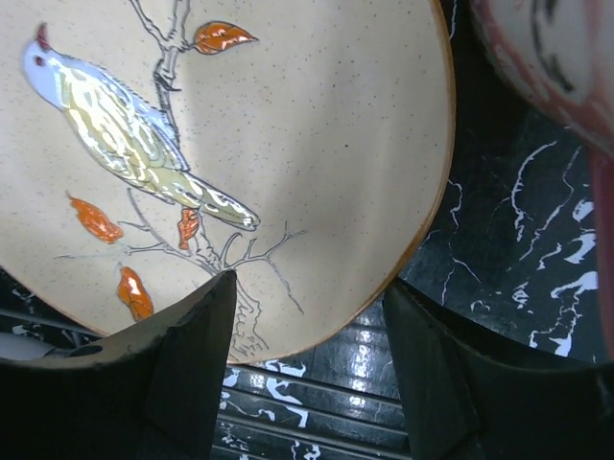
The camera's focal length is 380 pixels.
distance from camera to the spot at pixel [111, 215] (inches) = 6.6
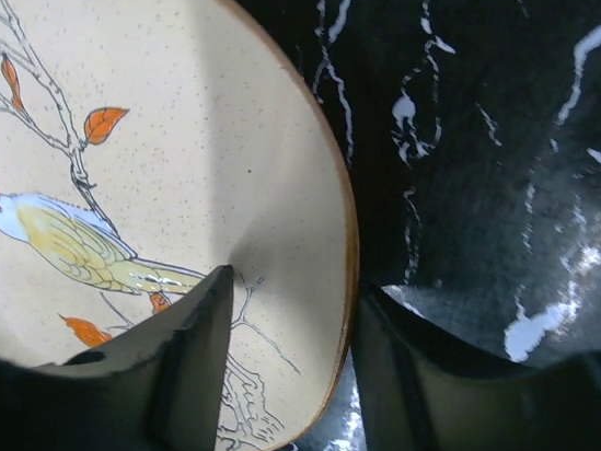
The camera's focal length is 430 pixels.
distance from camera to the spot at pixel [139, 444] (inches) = 2.4
